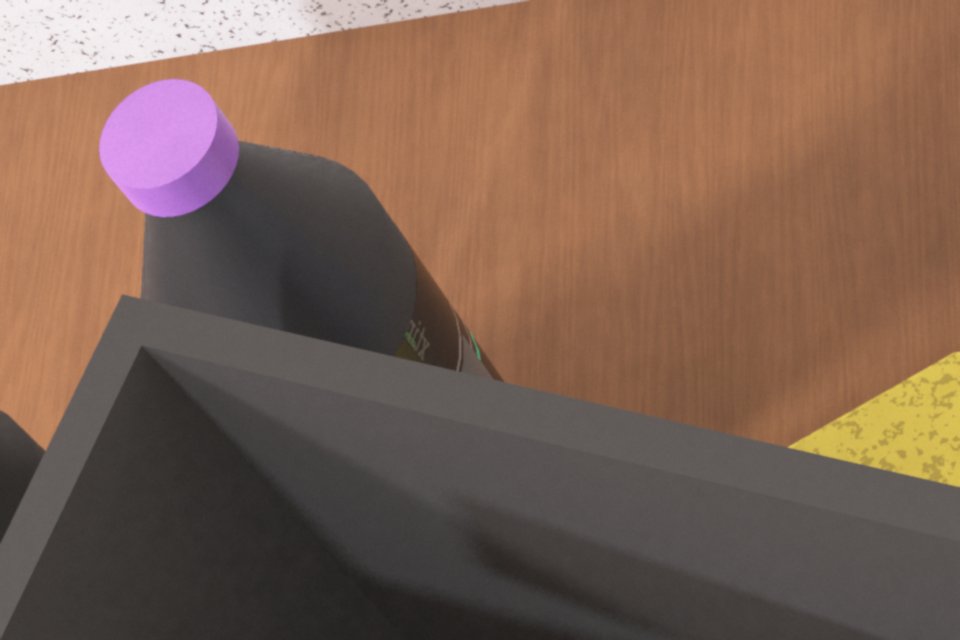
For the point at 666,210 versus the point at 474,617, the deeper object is the point at 666,210.
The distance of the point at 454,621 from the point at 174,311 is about 14.1 centimetres.
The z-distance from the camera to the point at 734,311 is 85.2 centimetres.
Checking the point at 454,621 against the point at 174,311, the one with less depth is the point at 174,311.
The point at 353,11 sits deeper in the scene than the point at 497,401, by 34.6 centimetres.
